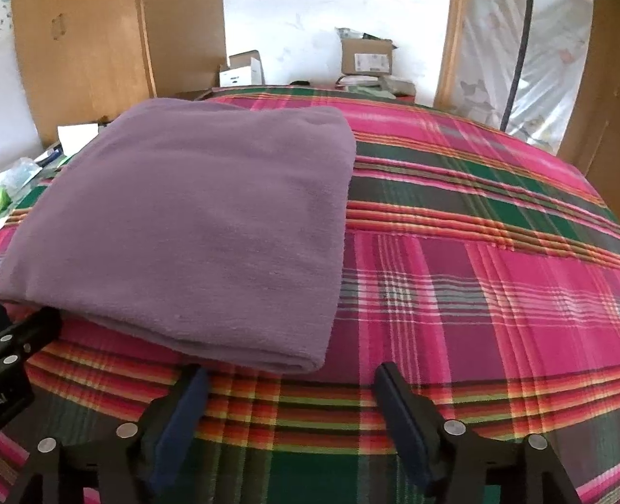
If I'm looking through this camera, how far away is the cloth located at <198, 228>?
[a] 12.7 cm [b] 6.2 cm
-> [a] 12.7 cm
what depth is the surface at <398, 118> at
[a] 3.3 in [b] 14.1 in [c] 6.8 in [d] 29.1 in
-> [b] 14.1 in
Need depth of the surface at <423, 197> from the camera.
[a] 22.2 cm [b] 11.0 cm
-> [a] 22.2 cm
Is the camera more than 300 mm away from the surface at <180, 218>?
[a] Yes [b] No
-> [b] No
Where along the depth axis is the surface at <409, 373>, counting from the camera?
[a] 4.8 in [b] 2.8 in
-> [a] 4.8 in
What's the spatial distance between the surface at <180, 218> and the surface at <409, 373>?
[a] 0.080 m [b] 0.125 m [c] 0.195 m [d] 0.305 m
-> [b] 0.125 m
